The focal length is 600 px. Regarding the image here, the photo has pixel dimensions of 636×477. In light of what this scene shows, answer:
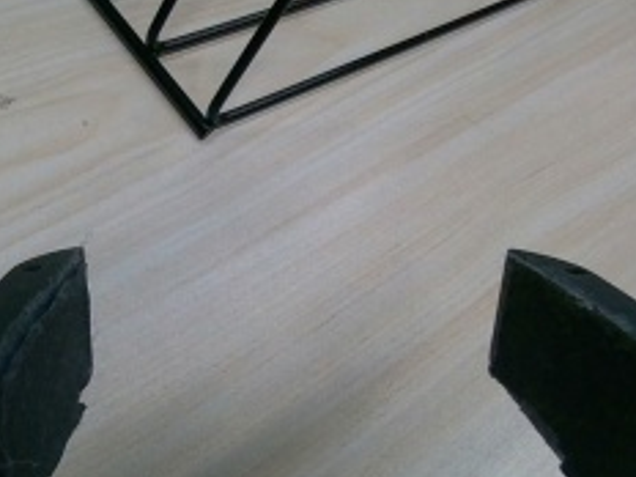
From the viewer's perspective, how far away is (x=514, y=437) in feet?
0.507

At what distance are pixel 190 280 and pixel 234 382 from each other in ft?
0.093

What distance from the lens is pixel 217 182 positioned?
168 mm

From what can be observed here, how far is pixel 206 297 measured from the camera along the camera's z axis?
149 millimetres

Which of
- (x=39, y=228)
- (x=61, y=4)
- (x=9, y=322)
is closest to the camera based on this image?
(x=9, y=322)

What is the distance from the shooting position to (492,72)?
0.229 metres

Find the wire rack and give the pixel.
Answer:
(305, 1)

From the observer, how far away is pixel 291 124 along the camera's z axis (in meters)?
0.187

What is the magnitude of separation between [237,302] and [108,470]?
0.050 metres

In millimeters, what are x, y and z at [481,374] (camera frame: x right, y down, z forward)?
(42, 36, 162)

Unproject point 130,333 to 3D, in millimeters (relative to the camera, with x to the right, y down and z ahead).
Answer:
(-45, 23, 138)

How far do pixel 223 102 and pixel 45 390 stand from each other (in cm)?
11.1

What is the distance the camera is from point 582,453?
8.0 centimetres

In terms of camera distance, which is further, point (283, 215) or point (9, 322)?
point (283, 215)

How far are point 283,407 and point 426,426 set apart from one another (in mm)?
36

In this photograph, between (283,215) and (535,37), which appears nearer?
(283,215)

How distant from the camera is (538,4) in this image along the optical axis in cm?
26.2

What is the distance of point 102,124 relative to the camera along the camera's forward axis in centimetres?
16.6
